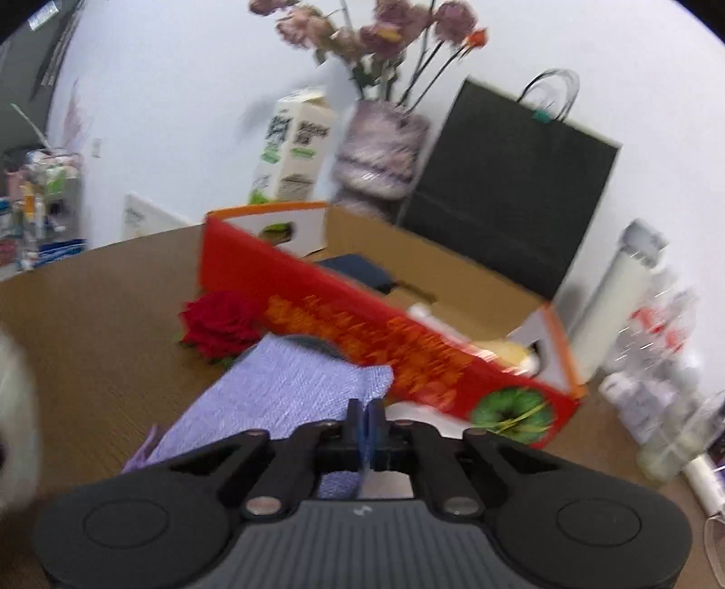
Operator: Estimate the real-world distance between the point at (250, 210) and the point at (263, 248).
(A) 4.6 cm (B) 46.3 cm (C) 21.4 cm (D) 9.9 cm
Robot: (D) 9.9 cm
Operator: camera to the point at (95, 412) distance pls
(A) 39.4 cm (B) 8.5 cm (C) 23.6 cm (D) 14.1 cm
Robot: (D) 14.1 cm
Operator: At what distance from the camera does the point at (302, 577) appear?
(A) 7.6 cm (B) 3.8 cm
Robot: (B) 3.8 cm
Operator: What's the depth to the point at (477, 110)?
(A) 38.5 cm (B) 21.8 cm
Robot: (A) 38.5 cm
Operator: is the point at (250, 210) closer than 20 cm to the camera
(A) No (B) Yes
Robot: (A) No
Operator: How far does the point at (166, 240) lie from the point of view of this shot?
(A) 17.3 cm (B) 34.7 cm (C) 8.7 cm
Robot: (B) 34.7 cm
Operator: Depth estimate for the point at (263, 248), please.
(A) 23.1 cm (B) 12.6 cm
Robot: (A) 23.1 cm
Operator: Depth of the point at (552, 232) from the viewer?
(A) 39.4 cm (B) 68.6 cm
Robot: (A) 39.4 cm
